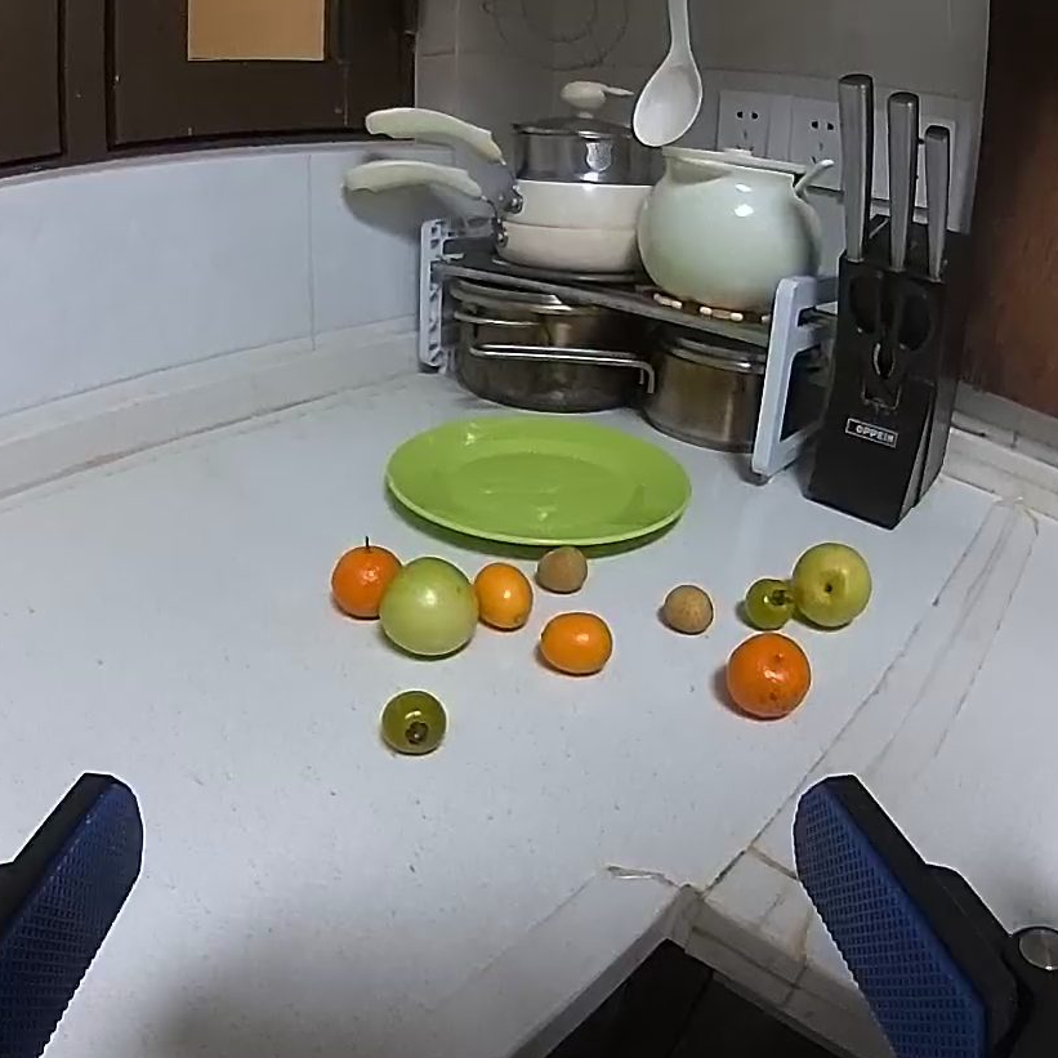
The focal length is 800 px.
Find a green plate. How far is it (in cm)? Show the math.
Position in the image: (523, 480)
Edges: (387, 481), (688, 481)
Span in pixels = 688 - 387 = 301 px
Actual span ≈ 22.2 cm
Distance = focal length * actual span / span in pixels = 800 * 22.2 / 301 = 59.0 cm
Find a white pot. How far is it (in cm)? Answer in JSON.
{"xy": [731, 224], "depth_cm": 55.0}
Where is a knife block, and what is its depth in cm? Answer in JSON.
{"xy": [880, 440], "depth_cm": 54.4}
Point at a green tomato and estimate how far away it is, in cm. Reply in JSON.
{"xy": [415, 718], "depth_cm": 34.0}
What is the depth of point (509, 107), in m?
0.76
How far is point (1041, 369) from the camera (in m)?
0.55
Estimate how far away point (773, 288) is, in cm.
57.0
